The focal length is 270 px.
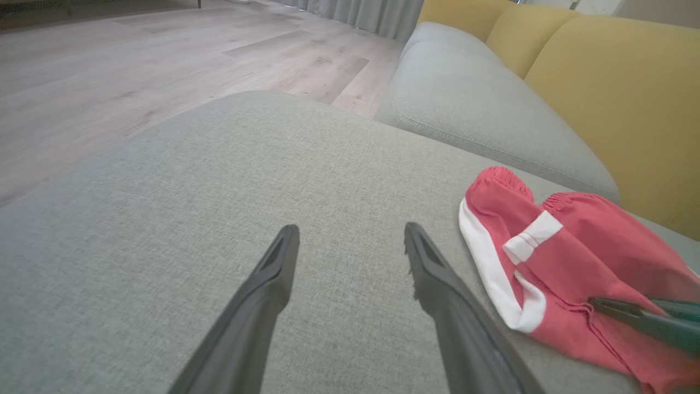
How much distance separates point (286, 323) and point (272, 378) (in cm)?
2.9

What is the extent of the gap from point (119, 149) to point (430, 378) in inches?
12.53

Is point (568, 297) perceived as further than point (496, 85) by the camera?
No

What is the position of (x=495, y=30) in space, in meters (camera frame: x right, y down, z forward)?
(1.155, -1.421, 2.066)

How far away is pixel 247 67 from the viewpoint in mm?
1435

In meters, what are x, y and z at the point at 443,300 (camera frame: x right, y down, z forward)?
(0.026, 0.025, 0.074)

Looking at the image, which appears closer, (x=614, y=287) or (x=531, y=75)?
(x=614, y=287)

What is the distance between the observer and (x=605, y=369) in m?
0.17

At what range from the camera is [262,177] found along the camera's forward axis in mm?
241

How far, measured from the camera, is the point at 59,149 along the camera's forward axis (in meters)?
0.69

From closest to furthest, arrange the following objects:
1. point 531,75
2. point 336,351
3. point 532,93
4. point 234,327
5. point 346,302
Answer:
point 234,327
point 336,351
point 346,302
point 532,93
point 531,75

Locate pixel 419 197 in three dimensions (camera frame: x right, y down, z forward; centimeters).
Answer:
(6.8, -1.2, 26.5)

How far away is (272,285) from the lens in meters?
0.08

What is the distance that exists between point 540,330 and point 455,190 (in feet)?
0.51

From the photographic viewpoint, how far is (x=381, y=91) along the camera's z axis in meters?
1.67

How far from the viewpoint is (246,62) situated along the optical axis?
4.893 feet

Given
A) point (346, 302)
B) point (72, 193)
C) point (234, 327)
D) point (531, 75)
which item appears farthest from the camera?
point (531, 75)

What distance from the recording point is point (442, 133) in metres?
0.54

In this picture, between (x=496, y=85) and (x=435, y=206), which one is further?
(x=496, y=85)

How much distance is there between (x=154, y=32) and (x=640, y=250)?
2197mm

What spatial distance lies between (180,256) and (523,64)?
176.9 centimetres

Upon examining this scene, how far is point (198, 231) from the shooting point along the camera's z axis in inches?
7.37

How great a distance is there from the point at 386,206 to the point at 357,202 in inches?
1.08
